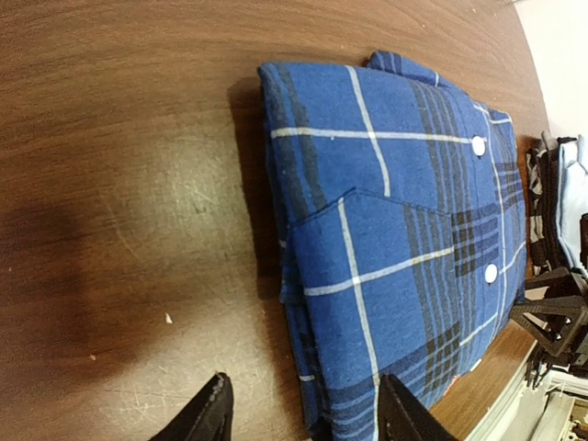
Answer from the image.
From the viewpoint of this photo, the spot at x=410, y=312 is 143 mm away.
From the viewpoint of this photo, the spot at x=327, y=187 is 125 mm away.
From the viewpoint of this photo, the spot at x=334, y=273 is 124 mm away.
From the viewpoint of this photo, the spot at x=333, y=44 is 167 mm away.
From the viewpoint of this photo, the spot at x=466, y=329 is 170 mm away.
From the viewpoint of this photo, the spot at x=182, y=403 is 122 mm away.
